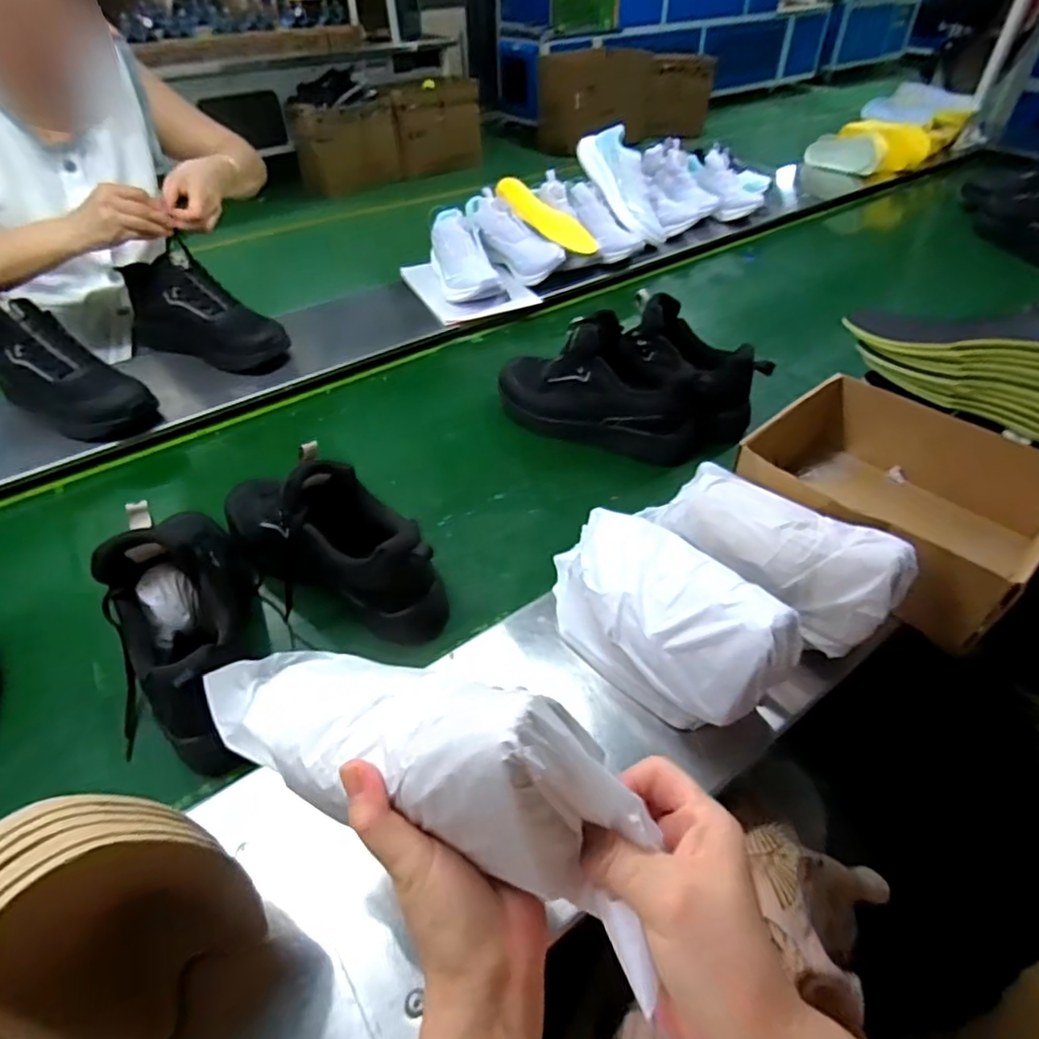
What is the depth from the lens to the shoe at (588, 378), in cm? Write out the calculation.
Edge pixels: (499, 393), (696, 393)
True size across the line of sight ≈ 26.9 cm
Size in the image = 696 - 499 = 197 px
Focal length ≈ 590 px
Distance = focal length * true size / size in the image = 590 * 26.9 / 197 = 80.6 cm
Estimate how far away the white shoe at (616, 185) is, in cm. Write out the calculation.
Edge pixels: (592, 134), (663, 244)
True size across the line of sight ≈ 25.5 cm
Size in the image = sqrt((663 - 592)^2 + (244 - 134)^2) = 131 px
Distance = focal length * true size / size in the image = 590 * 25.5 / 131 = 114.8 cm
